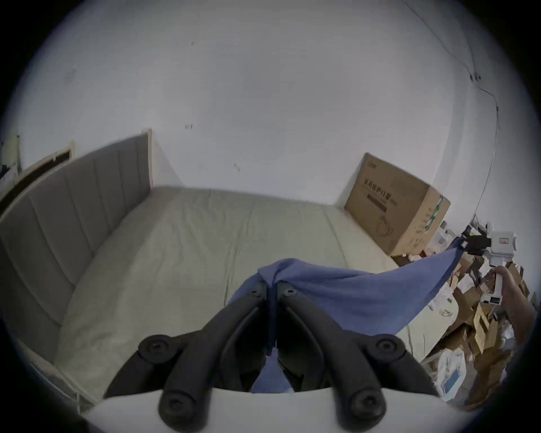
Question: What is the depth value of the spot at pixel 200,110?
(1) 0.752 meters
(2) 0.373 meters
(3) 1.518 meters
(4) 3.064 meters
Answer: 1

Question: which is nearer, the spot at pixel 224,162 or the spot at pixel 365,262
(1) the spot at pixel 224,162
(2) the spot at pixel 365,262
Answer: 2

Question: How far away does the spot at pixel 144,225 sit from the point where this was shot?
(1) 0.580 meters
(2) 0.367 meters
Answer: 1

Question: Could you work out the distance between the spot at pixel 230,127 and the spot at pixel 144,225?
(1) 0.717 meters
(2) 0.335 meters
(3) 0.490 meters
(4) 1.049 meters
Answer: 1

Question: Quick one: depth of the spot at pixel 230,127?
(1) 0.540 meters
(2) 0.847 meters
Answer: 2

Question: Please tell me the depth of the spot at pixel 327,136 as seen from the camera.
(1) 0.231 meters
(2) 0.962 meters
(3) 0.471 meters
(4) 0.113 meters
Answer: 2

